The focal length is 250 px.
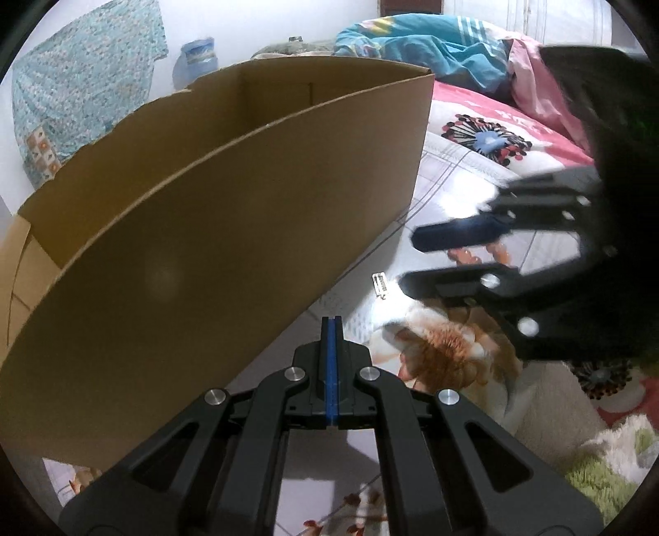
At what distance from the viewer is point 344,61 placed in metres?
0.148

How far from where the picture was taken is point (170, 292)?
6.0 cm

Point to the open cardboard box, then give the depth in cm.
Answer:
(206,248), 6.4 cm

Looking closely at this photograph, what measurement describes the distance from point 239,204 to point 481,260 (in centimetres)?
17.1

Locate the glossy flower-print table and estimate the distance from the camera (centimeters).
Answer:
[453,194], 20.3 centimeters

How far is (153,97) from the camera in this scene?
3.985ft

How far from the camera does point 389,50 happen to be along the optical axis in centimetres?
46.1

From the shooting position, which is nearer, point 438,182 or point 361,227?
point 361,227

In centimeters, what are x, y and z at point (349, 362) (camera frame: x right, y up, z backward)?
(0.6, -3.7, -8.9)

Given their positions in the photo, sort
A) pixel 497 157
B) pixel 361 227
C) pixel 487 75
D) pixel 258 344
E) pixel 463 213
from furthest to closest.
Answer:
pixel 487 75, pixel 497 157, pixel 463 213, pixel 361 227, pixel 258 344

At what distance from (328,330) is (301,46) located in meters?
0.859

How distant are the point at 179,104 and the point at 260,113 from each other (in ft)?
0.324

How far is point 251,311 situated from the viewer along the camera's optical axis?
101mm

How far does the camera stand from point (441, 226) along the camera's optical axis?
13.2cm

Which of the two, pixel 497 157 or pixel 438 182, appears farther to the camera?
pixel 497 157

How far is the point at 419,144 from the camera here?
0.150 m

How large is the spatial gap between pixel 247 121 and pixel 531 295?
0.312 metres

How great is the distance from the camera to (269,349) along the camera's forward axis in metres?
0.135

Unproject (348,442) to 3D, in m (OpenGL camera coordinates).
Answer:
(0.008, -0.090, -0.103)

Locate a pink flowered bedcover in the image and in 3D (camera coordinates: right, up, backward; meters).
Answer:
(494,111), at (0.281, 0.259, -0.311)
